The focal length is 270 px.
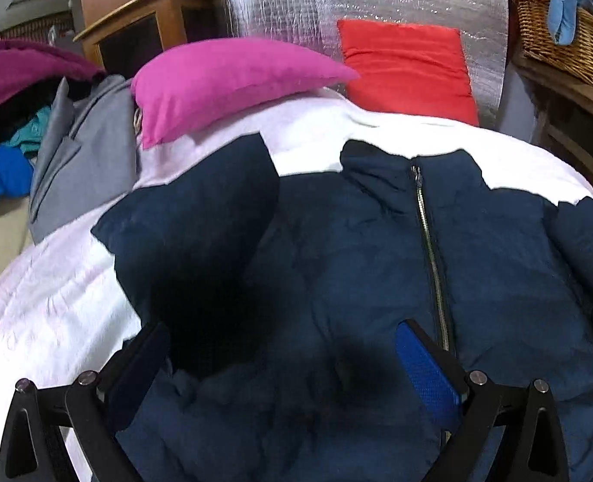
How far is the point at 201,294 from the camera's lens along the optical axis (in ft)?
0.517

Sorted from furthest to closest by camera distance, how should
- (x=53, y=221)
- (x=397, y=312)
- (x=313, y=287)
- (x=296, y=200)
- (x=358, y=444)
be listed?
(x=53, y=221) → (x=296, y=200) → (x=313, y=287) → (x=397, y=312) → (x=358, y=444)

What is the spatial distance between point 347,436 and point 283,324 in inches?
3.63

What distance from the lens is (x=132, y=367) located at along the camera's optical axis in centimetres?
7.0

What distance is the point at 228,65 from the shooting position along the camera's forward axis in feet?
1.105

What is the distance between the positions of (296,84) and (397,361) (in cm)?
43.8

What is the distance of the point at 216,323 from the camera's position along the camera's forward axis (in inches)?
7.17

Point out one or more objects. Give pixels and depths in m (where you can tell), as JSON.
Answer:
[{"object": "white-covered bed", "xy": [43, 303]}, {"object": "pink pillow", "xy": [229, 78], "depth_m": 0.341}]

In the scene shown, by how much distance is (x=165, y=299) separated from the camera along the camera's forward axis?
0.442 ft

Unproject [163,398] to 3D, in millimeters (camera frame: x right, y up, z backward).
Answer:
(-86, -104, -136)

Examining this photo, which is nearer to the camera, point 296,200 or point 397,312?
point 397,312

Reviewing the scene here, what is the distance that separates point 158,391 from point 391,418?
151 millimetres

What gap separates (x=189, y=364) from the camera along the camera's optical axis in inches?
6.07

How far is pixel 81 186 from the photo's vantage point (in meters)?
0.365

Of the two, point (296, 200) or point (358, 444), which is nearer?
point (358, 444)

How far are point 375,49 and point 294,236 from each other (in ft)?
2.263

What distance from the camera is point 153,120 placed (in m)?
0.324

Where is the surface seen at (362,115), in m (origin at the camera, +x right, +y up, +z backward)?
(0.141, 0.262, -0.502)
